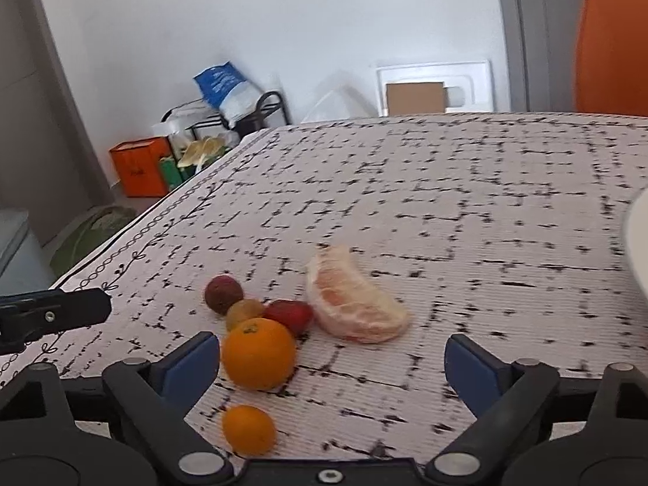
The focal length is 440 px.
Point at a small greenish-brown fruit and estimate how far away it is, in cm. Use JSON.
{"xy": [254, 306], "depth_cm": 25.0}
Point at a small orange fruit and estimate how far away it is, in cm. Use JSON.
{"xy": [248, 426], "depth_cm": 18.2}
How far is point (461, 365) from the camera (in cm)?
11.6
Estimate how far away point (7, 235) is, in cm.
126.0
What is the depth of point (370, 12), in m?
1.600
